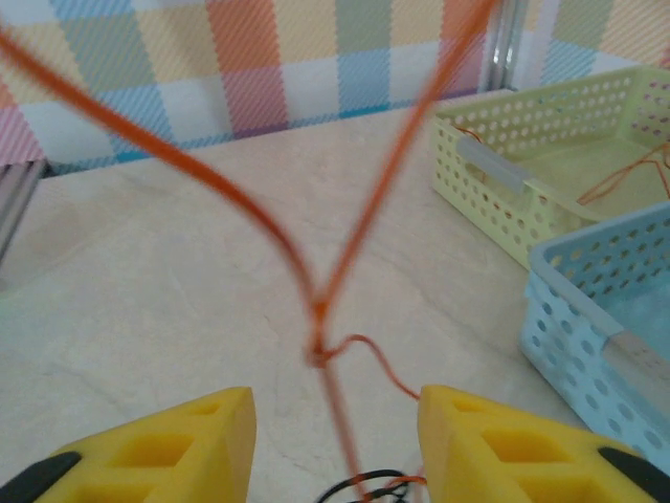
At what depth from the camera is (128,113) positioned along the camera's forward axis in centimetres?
56.7

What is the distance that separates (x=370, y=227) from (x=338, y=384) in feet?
0.56

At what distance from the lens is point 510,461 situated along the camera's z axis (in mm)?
70

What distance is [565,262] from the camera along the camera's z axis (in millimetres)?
245

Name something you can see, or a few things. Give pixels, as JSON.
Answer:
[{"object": "curled orange wire", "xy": [627, 168]}]

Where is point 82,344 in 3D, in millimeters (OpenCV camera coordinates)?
(-186, 68, 306)

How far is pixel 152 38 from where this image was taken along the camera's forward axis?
523mm

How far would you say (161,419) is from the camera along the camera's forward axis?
0.242 ft

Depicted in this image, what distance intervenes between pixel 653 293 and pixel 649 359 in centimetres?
17.0

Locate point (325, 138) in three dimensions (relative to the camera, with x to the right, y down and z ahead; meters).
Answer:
(-0.007, -0.155, 0.561)

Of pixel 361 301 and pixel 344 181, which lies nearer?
pixel 361 301

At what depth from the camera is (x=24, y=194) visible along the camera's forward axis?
1.610 ft

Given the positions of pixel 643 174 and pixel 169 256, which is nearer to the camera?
pixel 169 256

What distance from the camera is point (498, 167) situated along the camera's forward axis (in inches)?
12.15

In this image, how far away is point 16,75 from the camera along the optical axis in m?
0.50

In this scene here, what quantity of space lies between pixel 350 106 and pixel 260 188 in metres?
0.28

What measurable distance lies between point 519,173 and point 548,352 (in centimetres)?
12.8

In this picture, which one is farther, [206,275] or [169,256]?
[169,256]
